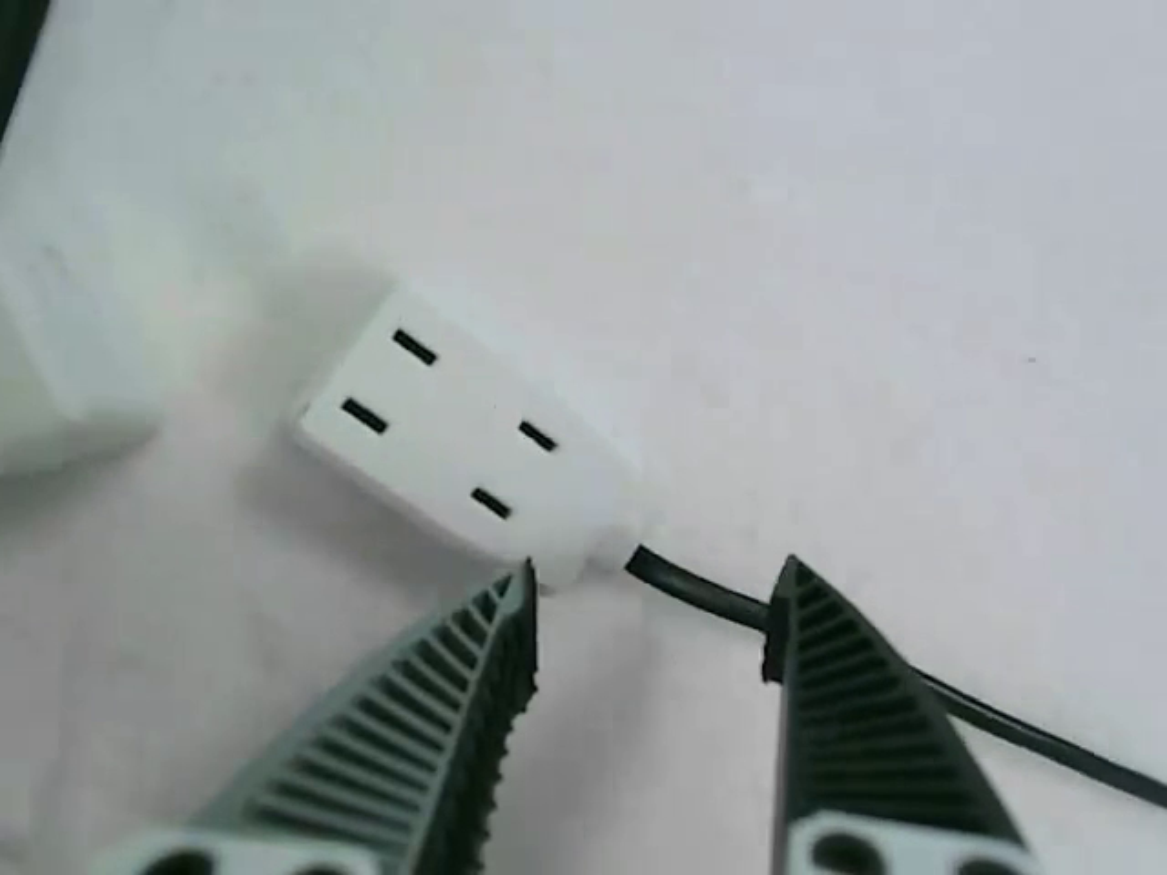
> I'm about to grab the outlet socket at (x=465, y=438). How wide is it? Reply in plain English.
The outlet socket at (x=465, y=438) measures 0.028 meters across.
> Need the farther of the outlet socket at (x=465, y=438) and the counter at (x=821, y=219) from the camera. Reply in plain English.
In terms of distance to the camera, between the outlet socket at (x=465, y=438) and the counter at (x=821, y=219) the larger belongs to the counter.
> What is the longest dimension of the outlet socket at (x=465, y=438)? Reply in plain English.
The estimated length of the outlet socket at (x=465, y=438) is 0.061 meters.
